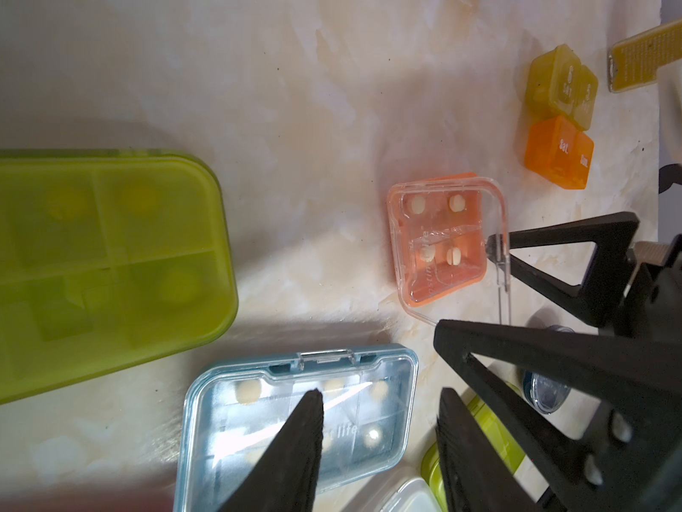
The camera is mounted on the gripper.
1. If we only count the gripper's forward direction, how far is the small orange block from the fingertips? [centimeters]
16.9cm forward.
2. Am I supposed to move up or down in my camera frame to point at the small orange block?
Up, toward the small orange block.
3. Do we move right or left to line up with the small orange block?
Hmm, right.
